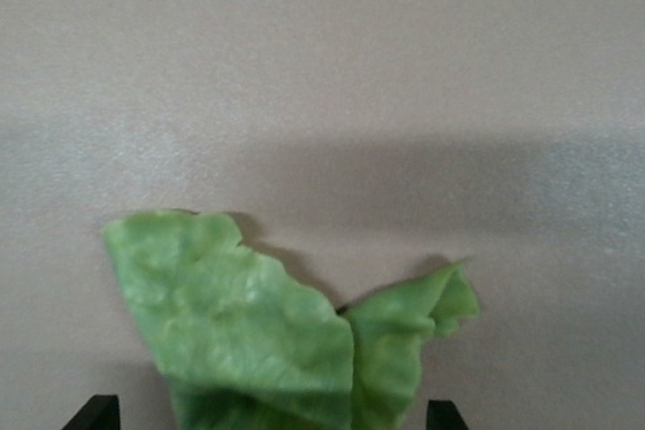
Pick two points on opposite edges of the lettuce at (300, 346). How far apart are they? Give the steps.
Real size ≈ 10.2 cm
Edge pixels: (172, 395), (468, 282)
Apparent size = √((468 − 172)² + (395 − 282)²) = 317 px
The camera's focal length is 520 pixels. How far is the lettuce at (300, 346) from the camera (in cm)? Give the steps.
Distance from the camera = focal length × real size / apparent size = 520 × 10.2 / 317 = 16.7 cm
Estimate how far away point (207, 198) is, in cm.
17.0
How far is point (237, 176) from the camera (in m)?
0.169
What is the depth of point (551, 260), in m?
0.170
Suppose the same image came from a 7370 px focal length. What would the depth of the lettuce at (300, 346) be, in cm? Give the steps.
Distance from the camera = focal length × real size / apparent size = 7370 × 10.2 / 317 = 237.1 cm
